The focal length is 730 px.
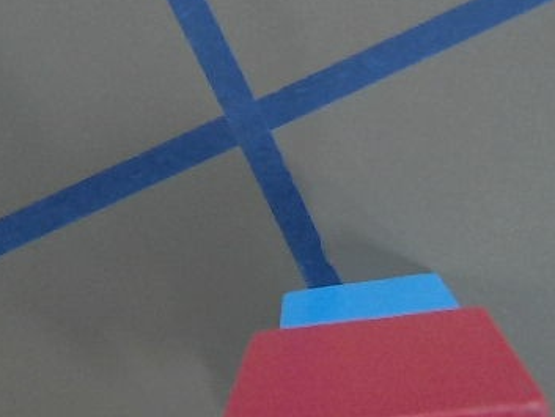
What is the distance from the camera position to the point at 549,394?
0.229 m

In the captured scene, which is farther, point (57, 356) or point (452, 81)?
point (57, 356)

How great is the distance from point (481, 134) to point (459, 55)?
0.025 meters

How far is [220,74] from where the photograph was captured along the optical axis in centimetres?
21.5

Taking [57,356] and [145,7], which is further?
[57,356]

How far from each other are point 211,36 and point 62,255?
79mm

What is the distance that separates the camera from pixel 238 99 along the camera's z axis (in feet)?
0.709

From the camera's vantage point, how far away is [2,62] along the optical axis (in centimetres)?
21.7

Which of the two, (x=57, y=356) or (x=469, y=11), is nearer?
(x=469, y=11)

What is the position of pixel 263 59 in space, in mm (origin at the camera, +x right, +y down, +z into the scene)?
(-4, -44, 214)

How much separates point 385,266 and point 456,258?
0.072 feet

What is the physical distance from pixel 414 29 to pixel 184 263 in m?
0.098

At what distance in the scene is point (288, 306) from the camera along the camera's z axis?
20.9 centimetres

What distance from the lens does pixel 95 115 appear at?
21.9cm

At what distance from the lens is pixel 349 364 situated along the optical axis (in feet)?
0.461

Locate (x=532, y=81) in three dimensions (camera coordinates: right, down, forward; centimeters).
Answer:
(7.6, -3.8, 21.2)

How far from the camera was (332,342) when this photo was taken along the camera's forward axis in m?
0.150

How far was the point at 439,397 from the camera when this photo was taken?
0.408 ft

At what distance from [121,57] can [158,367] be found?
9.5 cm

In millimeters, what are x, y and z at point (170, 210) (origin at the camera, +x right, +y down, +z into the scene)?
(-32, 0, 223)

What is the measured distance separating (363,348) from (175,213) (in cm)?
9.5
